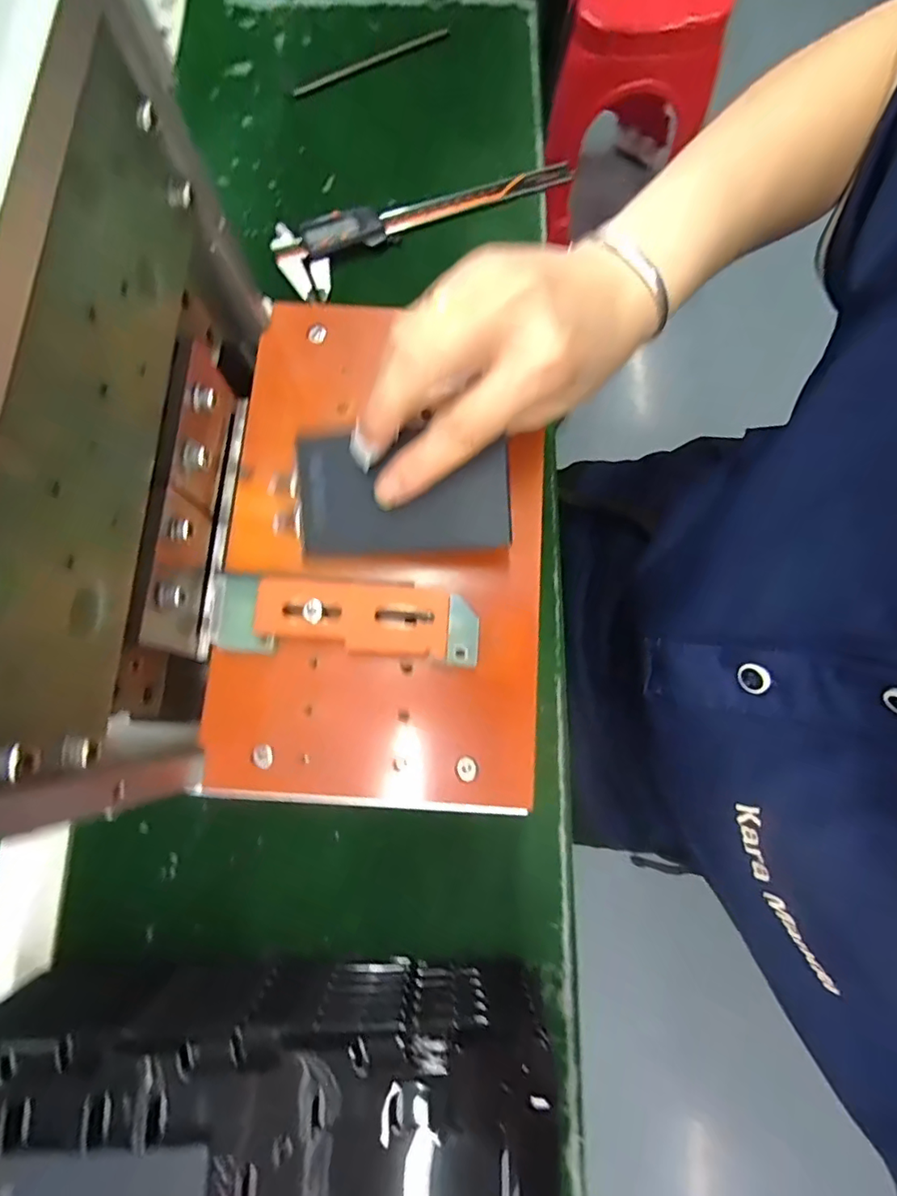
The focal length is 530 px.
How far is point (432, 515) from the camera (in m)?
0.218
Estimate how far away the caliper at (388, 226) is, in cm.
39.8
